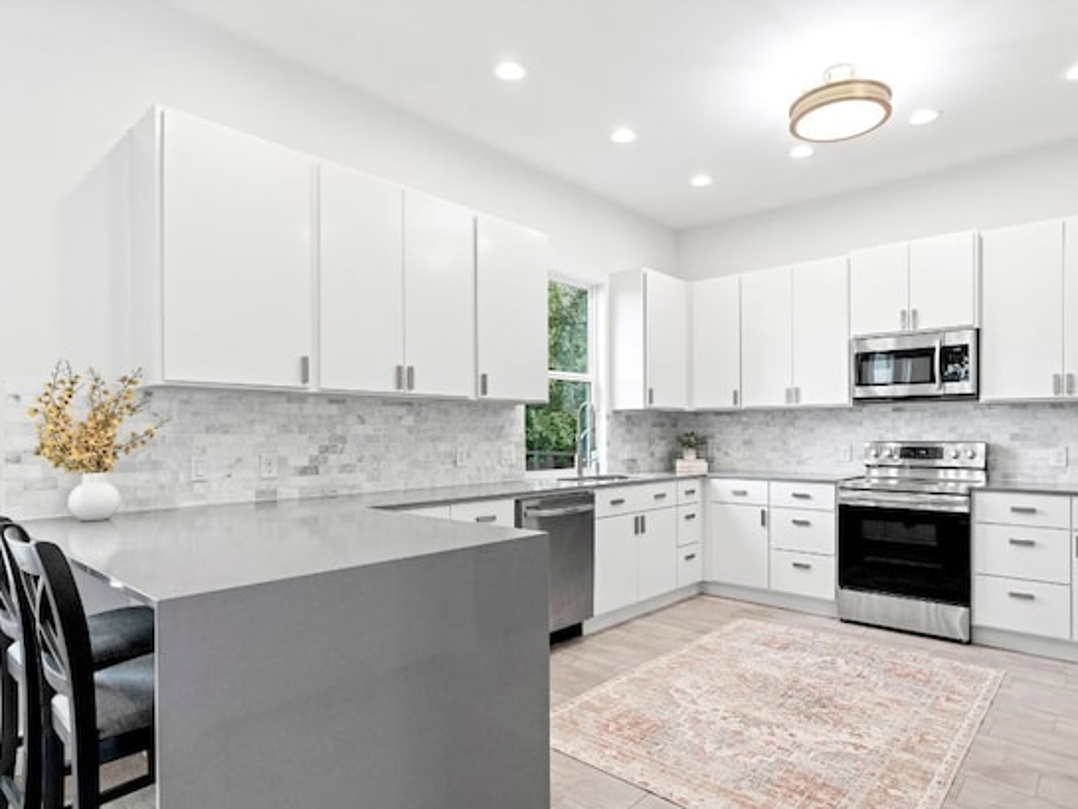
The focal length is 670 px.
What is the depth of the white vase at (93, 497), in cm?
236.2
